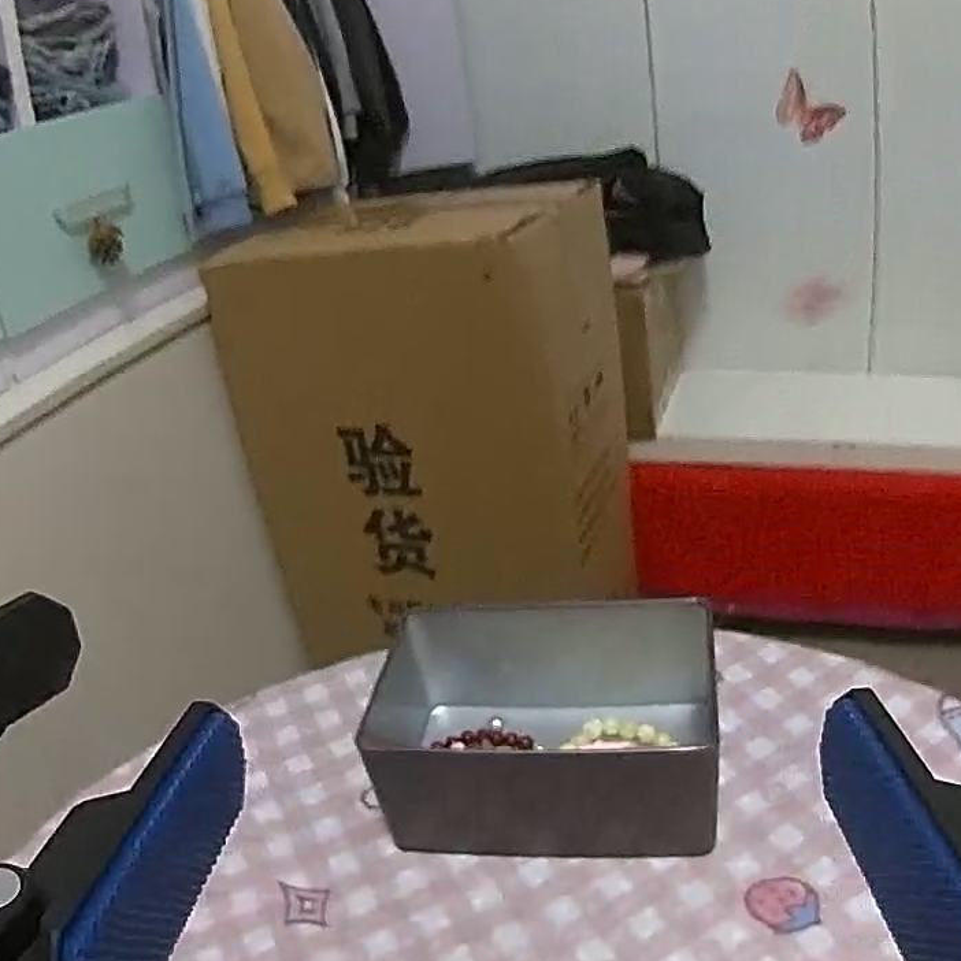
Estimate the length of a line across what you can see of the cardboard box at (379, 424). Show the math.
Physical span ≈ 53.2 cm
Endpoints: (247, 454), (621, 372)
Apparent span = sqrt((621 - 247)^2 + (454 - 372)^2) = 383 px
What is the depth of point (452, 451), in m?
1.021
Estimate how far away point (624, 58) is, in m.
1.387
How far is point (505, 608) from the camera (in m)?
0.396
